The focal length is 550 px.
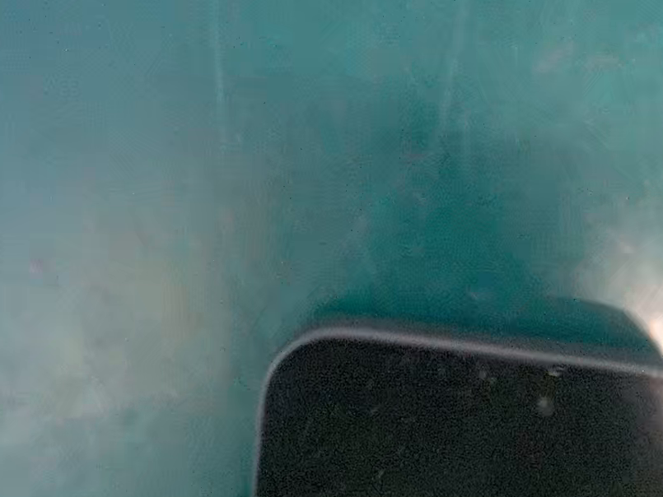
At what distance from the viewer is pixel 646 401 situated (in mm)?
81

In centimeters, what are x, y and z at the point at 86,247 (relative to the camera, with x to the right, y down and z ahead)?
(-3.5, 0.0, 9.6)

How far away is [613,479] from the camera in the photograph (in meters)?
0.08

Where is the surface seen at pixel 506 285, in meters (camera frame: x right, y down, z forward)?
(0.028, 0.006, 0.086)

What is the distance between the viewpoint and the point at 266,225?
90 millimetres

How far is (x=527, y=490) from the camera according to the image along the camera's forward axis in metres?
0.09

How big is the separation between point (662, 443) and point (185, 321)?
7.9cm

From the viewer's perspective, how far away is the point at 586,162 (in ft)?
0.26

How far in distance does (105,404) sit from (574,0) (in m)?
0.09

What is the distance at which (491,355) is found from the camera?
0.280 feet

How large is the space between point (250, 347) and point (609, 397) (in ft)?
0.19

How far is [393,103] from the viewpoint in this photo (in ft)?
0.27

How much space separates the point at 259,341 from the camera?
0.09 m

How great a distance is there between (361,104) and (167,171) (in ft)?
0.10

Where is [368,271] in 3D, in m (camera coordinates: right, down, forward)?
(0.007, 0.004, 0.089)

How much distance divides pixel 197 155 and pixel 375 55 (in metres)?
0.03

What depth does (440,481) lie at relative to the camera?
3.53 inches
